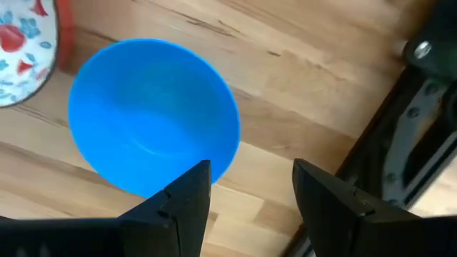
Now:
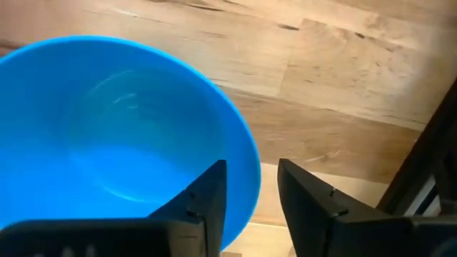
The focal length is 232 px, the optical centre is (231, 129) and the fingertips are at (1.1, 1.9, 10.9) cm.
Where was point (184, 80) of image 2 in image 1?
[202, 74]
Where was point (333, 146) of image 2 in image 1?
[294, 140]
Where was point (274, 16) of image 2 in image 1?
[265, 45]
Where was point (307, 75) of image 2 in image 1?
[281, 86]
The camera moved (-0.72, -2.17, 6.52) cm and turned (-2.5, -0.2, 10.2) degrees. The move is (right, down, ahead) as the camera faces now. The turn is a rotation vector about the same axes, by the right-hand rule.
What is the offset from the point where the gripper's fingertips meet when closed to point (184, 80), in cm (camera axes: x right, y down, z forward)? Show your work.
Same point in image 1: (202, 74)
Lens distortion: small, but there's too little parallax to triangulate reliably
Estimated depth: about 12.1 cm
Right of the camera = (x - centre x) * depth / focal length = (184 - 231) * 12.1 / 232 = -2.5 cm
Down from the camera = (y - centre y) * depth / focal length = (80 - 129) * 12.1 / 232 = -2.6 cm
Offset = (right, down, depth) - fingertips = (-2.5, -2.6, 12.1) - (1.1, 1.9, 10.9) = (-3.6, -4.5, 1.2) cm
If I closed now, would that point be between the fingertips? no
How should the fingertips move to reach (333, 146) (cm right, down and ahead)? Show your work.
Same point in image 1: (294, 140)
Lens distortion: small
Corrected for the turn = (294, 140) rotated by (2.5, 0.2, -10.2) degrees = (295, 119)
Disparity in x = 295 - 333 = -38 px
Pixels from centre = 295 - 231 = 64 px
Depth = (focal length * move right - pixels from centre * move ahead) / disparity = (232 * (-0.72) - 64 * 6.52) / (-38) = (-167.04 - 417.28) / (-38) = -584.32 / (-38) = 15.4 cm
Right of the camera = (x - centre x) * depth / focal length = (333 - 231) * 15.4 / 232 = 6.8 cm
Down from the camera = (y - centre y) * depth / focal length = (146 - 129) * 15.4 / 232 = 1.1 cm
Offset = (right, down, depth) - fingertips = (6.8, 1.1, 15.4) - (1.1, 1.9, 10.9) = (5.7, -0.8, 4.5) cm
If I closed now, would that point be between the fingertips? no
